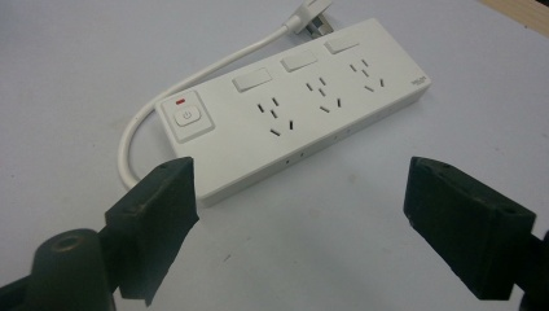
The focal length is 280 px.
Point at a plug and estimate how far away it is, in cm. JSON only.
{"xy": [307, 18], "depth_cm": 25.2}
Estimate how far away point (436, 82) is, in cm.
26.8
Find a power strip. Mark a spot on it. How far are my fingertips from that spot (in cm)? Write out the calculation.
Where the fingertips would meet: pixel (296, 171), depth ~ 11.2 cm
Power strip: pixel (269, 113), depth ~ 21.4 cm
Ahead = object depth - fingertip depth = 21.4 - 11.2 = 10.2 cm
Right of the fingertips ~ -1.2 cm
Down from the fingertips ~ -3.8 cm
Total distance = sqrt(ahead**2 + right**2 + down**2) = sqrt(10.2**2 + (-1.2)**2 + (-3.8)**2) = 11.0 cm
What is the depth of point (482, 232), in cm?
6.8
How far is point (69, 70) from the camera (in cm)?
24.7
